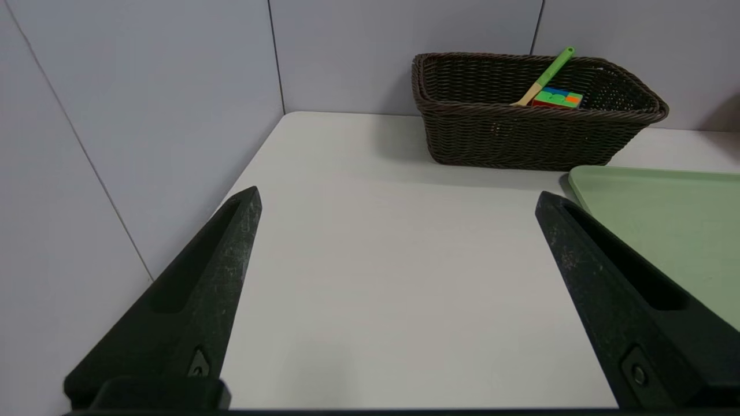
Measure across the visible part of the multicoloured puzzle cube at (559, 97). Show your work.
Actual size ≈ 6.2 cm
Edges: (535, 96), (581, 99)
Size in the image = √((581 − 535)² + (99 − 96)²) = 46 px
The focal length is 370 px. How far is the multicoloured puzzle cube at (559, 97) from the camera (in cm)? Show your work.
Distance from the camera = focal length × actual size / size in the image = 370 × 6.2 / 46 = 49.9 cm
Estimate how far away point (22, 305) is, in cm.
22.7
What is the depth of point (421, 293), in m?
0.34
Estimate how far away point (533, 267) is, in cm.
35.9
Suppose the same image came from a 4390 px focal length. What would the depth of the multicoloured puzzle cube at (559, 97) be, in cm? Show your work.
Distance from the camera = focal length × actual size / size in the image = 4390 × 6.2 / 46 = 591.7 cm
